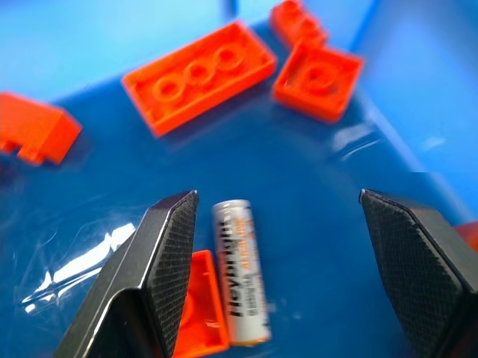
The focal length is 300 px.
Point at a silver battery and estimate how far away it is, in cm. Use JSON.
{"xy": [236, 246], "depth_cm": 11.8}
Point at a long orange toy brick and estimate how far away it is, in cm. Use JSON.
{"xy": [175, 89], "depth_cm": 14.6}
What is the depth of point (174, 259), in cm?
7.3
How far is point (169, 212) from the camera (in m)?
0.077
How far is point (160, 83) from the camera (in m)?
0.145
